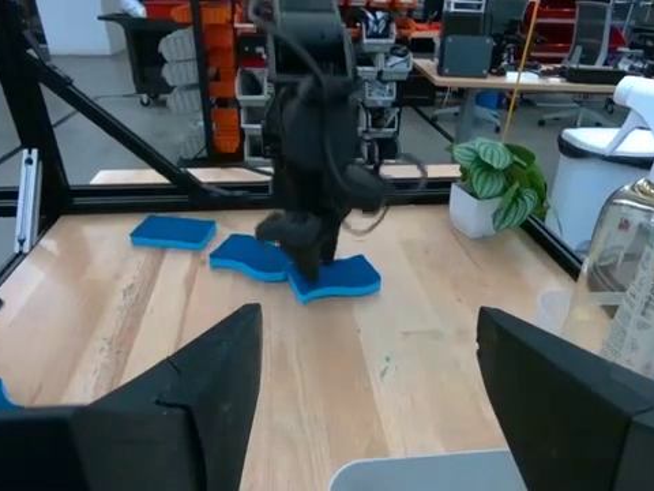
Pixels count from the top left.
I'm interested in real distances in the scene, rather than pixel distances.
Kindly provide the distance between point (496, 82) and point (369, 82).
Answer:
24.1 inches.
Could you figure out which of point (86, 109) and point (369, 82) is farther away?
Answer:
Point (369, 82).
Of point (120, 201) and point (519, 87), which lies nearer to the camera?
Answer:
Point (120, 201).
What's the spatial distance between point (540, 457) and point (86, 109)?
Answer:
27.9 inches.
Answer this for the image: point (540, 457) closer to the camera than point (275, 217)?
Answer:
Yes.
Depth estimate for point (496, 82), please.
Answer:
83.7 inches.
